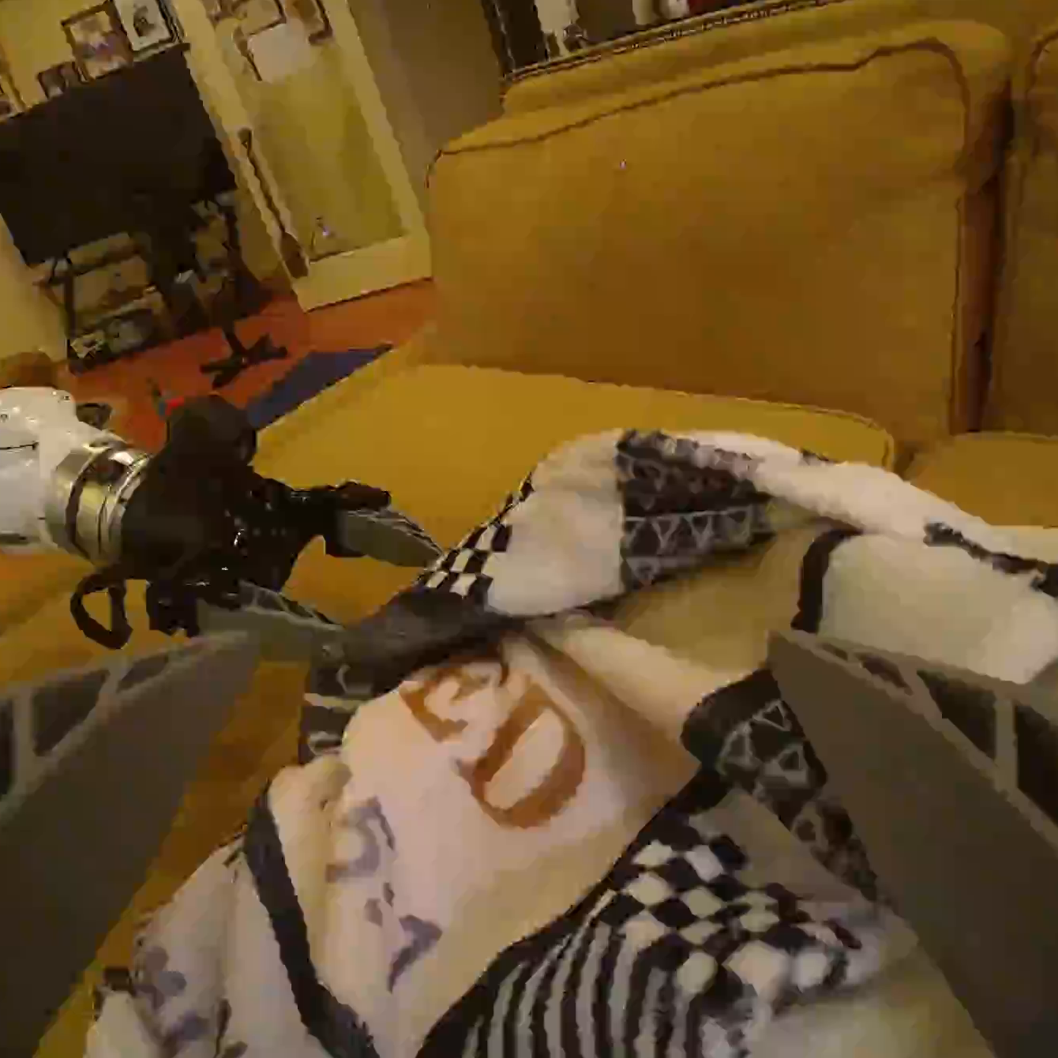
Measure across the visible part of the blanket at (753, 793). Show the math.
Real size ≈ 17.2 cm
Opposite edges: (596, 436), (841, 993)
Size in pixels = √((841 − 596)² + (993 − 436)²) = 609 px
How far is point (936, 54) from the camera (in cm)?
52.7
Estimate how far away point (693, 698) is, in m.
0.217
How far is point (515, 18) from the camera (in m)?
3.668
